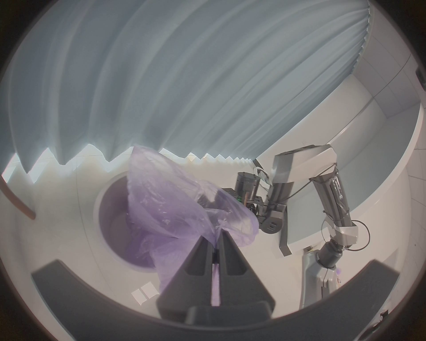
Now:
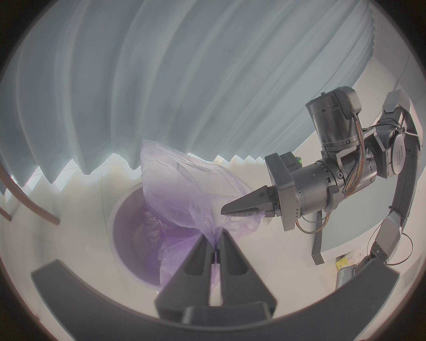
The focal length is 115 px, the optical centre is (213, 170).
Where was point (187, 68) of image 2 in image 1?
[171, 70]
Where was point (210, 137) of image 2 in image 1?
[184, 135]
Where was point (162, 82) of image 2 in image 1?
[147, 80]
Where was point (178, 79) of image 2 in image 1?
[161, 79]
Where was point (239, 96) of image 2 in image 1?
[214, 100]
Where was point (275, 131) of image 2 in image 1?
[245, 133]
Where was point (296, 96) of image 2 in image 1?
[267, 104]
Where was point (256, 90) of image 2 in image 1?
[231, 96]
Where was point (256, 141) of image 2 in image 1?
[227, 142]
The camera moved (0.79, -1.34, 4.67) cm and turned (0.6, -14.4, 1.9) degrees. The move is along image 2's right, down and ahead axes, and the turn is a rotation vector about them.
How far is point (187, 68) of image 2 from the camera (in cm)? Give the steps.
In image 1: (171, 70)
Lens distortion: too large to triangulate
Depth by eye: about 29.3 cm
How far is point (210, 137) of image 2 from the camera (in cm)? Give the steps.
In image 1: (184, 135)
Lens distortion: small
Without the rotation = (184, 135) rotated by (-0.6, 14.4, -1.9) degrees = (212, 138)
Disparity in x = 212 - 210 = 2 px, too small to triangulate
Depth by eye: about 59.4 cm
